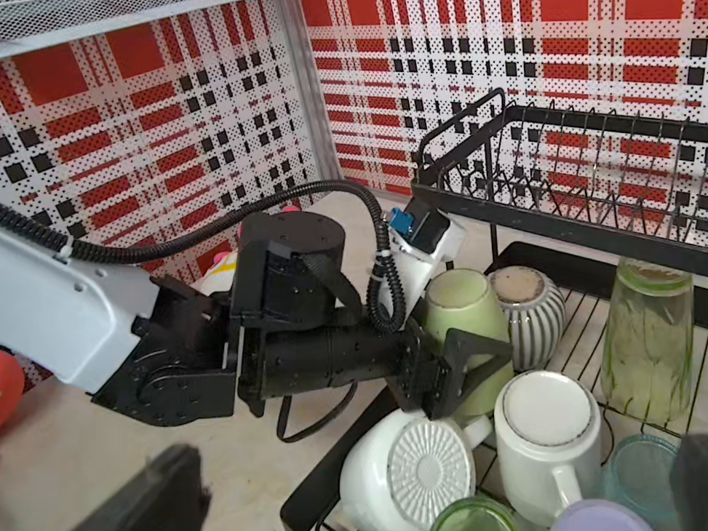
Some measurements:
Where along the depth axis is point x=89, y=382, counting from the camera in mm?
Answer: 340 millimetres.
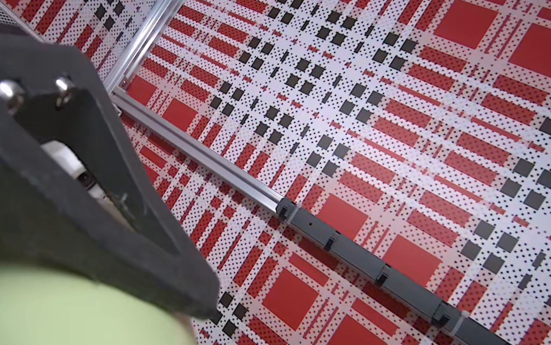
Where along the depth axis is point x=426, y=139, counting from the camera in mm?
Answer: 648 millimetres.
